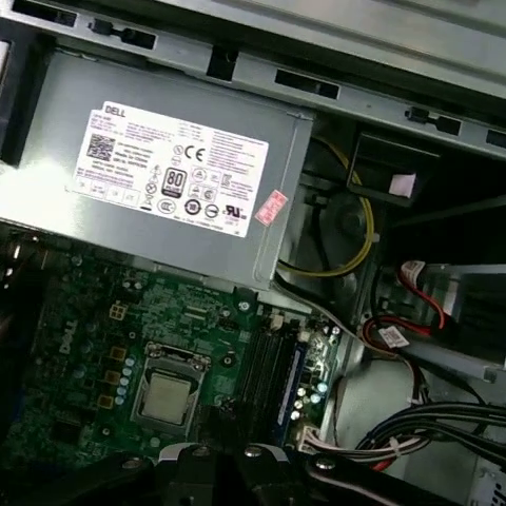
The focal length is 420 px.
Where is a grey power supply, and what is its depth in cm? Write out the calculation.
Pixel: (174, 175)
Edge pixels: (31, 129), (290, 202)
Apparent size = √((290 − 31)² + (202 − 129)²) = 269 px
True size ≈ 11.2 cm
Distance from the camera = focal length × true size ÷ apparent size = 420 × 11.2 ÷ 269 = 17.5 cm
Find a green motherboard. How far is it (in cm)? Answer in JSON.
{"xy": [84, 358], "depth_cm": 30.7}
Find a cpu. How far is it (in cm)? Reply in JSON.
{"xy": [166, 400], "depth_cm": 30.2}
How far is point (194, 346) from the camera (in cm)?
30.9
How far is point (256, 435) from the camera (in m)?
0.302
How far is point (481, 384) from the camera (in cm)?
26.1
